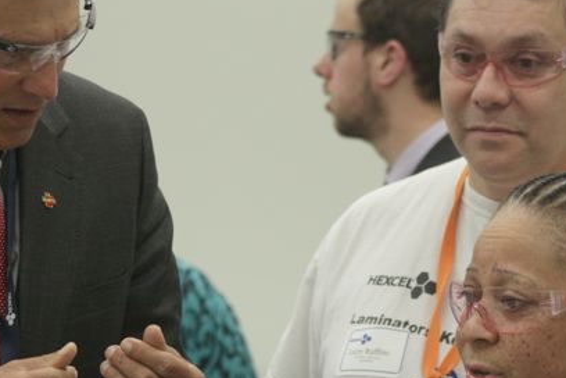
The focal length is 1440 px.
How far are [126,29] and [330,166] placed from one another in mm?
969

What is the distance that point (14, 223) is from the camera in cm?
250

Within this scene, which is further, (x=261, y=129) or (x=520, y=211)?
(x=261, y=129)

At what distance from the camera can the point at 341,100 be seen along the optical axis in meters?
4.30

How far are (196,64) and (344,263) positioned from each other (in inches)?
114

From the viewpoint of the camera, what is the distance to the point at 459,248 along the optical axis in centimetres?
275

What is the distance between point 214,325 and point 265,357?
2.41 metres

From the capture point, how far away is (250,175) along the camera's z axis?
5.73 metres

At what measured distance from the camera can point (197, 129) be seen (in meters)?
5.72

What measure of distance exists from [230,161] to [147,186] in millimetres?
3057

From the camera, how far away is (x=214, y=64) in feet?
18.7

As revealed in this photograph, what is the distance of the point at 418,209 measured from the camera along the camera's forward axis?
286 cm

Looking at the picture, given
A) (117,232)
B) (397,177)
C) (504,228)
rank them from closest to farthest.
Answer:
1. (504,228)
2. (117,232)
3. (397,177)

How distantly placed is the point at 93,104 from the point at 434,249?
71cm

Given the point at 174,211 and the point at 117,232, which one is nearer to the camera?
the point at 117,232

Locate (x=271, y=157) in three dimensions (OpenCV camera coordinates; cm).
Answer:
(-5, -12, 573)

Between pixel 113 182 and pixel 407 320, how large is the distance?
0.61m

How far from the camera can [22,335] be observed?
2.44 meters

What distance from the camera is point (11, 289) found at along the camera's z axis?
8.03 ft

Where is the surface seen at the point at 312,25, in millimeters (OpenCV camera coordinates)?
(118, -644, 5709)

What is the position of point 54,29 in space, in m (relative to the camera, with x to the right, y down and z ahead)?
(-0.37, -0.26, 2.32)

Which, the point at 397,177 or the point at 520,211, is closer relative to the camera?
the point at 520,211

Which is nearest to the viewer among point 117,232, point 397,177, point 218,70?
point 117,232
